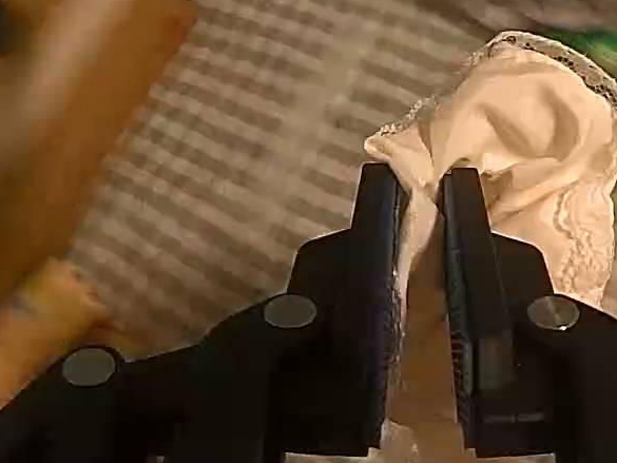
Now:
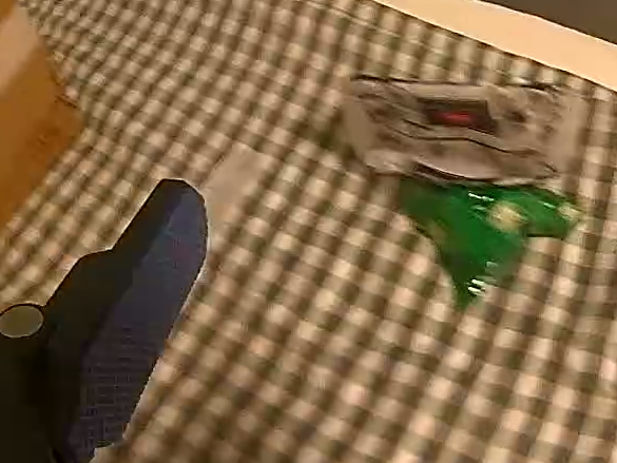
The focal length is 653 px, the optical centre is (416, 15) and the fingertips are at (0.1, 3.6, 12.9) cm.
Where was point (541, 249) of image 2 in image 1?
out of view
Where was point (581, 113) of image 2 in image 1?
out of view
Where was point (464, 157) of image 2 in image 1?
[564, 8]
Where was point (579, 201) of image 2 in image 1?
out of view
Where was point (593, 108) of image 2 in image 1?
out of view
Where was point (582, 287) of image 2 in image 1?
out of view
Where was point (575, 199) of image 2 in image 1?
out of view
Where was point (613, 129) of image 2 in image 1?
out of view
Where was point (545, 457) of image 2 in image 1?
out of view
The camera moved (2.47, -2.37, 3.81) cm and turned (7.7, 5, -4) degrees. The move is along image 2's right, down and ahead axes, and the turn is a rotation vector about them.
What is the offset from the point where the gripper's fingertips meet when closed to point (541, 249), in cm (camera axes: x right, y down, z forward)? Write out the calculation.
Match in image 1: out of view, so can't triangulate
Estimated depth ≈ 30.2 cm
Right of the camera ≈ 6.1 cm
Down from the camera ≈ 11.5 cm
Offset = (right, down, depth) − fingertips = (6.1, 11.5, 30.2) − (0.1, 3.6, 12.9) = (6.0, 7.9, 17.3) cm
Between the fingers? no
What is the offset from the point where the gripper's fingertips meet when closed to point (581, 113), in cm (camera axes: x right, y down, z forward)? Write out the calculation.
Match in image 1: out of view, so can't triangulate
Estimated depth ≈ 35.2 cm
Right of the camera ≈ 9.2 cm
Down from the camera ≈ 5.4 cm
Offset = (right, down, depth) − fingertips = (9.2, 5.4, 35.2) − (0.1, 3.6, 12.9) = (9.1, 1.8, 22.3) cm
Between the fingers? no
